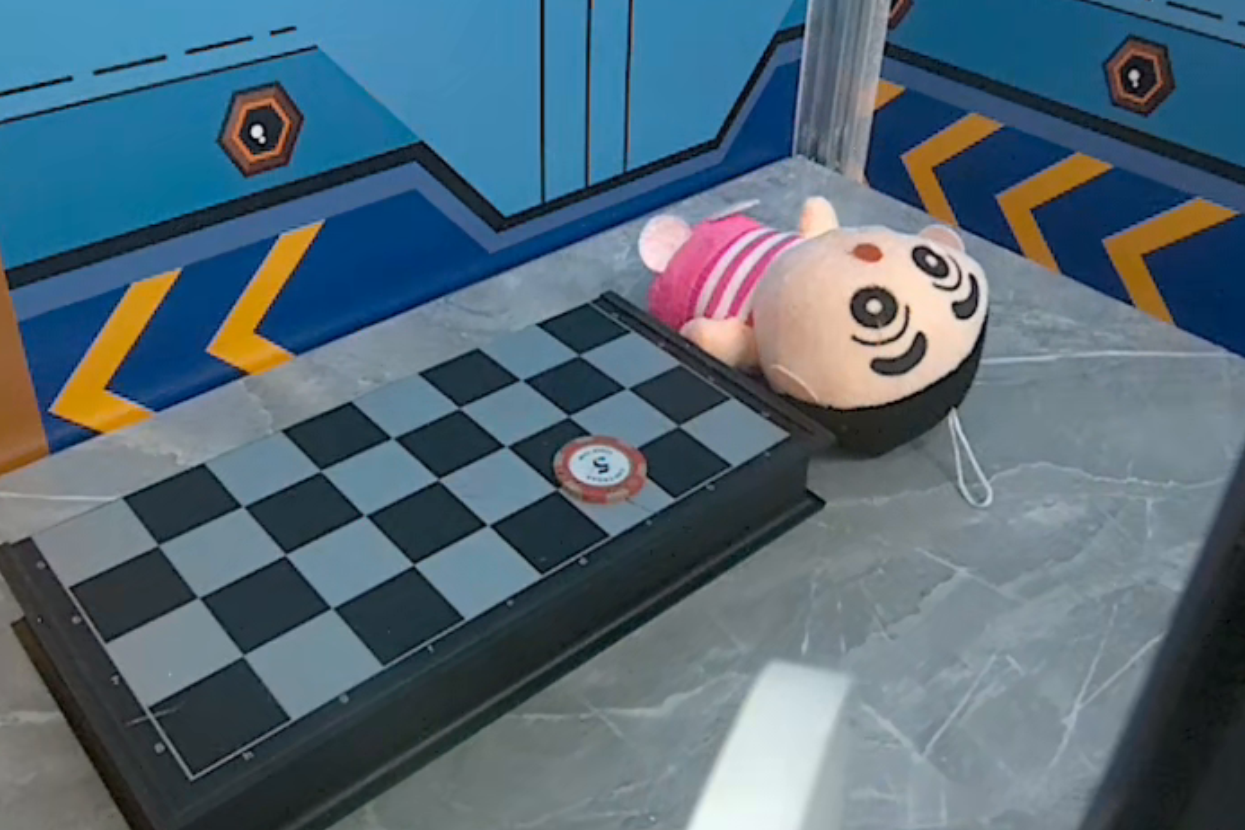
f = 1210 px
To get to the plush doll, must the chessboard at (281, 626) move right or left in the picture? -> Right
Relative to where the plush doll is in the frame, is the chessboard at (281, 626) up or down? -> Down
